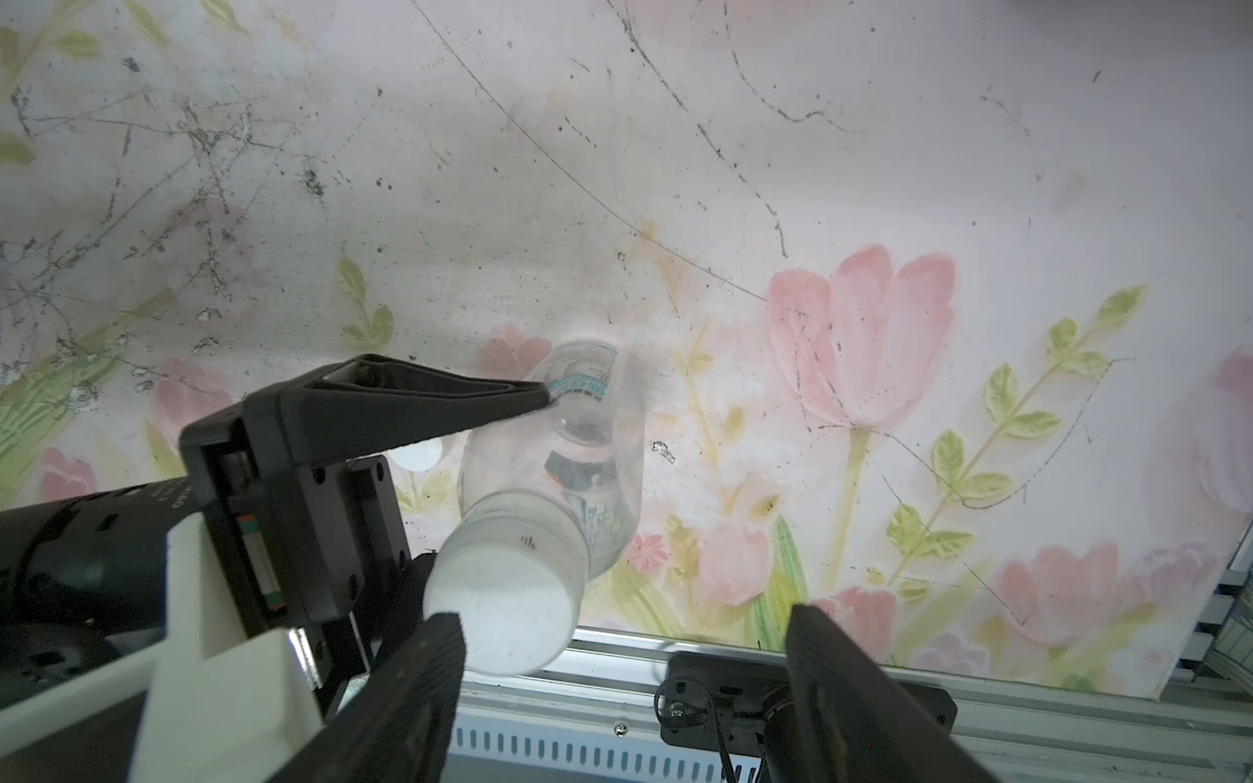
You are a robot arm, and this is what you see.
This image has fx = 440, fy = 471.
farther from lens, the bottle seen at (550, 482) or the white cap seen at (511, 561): bottle
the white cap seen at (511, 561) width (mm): 38
